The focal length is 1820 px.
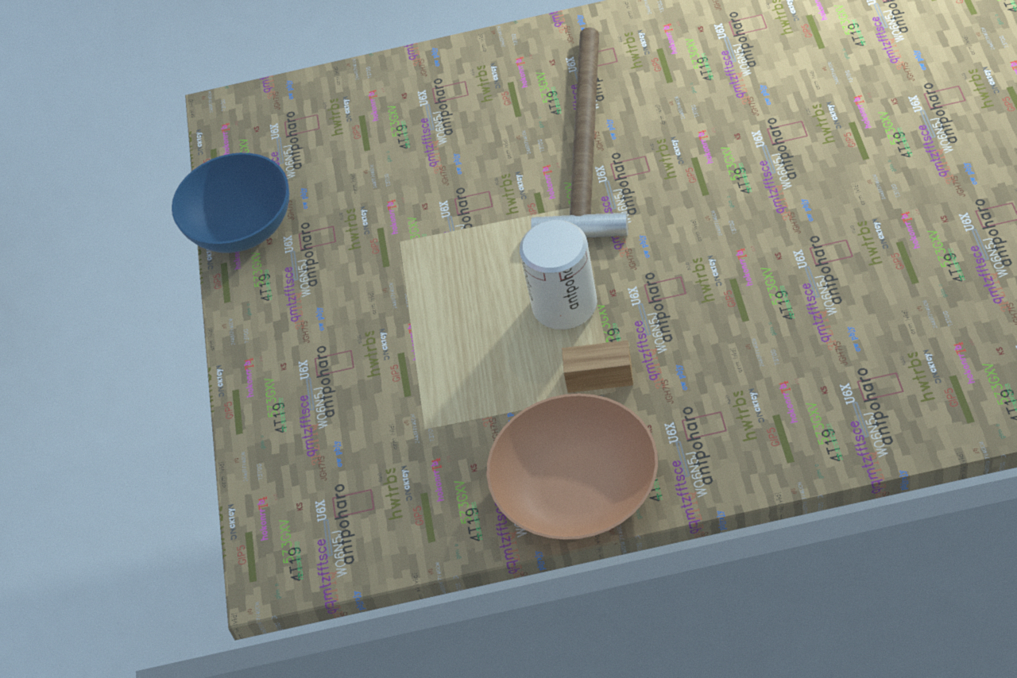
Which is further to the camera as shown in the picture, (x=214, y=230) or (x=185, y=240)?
(x=185, y=240)

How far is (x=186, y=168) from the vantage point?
345.6cm

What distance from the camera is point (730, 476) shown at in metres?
1.892

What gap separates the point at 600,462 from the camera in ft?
6.302

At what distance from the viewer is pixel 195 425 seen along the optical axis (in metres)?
3.089

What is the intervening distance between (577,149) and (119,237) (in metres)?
1.452

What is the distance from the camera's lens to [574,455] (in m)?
1.931

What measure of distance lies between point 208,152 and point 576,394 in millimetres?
644

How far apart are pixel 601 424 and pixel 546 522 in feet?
0.416

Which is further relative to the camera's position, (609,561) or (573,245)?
(609,561)

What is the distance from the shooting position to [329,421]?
2009mm

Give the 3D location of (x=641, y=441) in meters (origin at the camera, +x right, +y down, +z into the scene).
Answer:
(0.139, 0.107, 1.899)

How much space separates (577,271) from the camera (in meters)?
1.963

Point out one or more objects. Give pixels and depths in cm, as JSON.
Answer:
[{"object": "can", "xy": [558, 274], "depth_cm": 195.4}, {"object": "bowl", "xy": [572, 466], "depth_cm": 192.3}]

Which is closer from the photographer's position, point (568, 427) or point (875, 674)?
point (875, 674)

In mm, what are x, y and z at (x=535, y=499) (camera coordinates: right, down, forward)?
(29, 168, 1904)

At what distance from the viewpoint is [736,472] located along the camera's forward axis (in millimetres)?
1894

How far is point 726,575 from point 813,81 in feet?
2.915
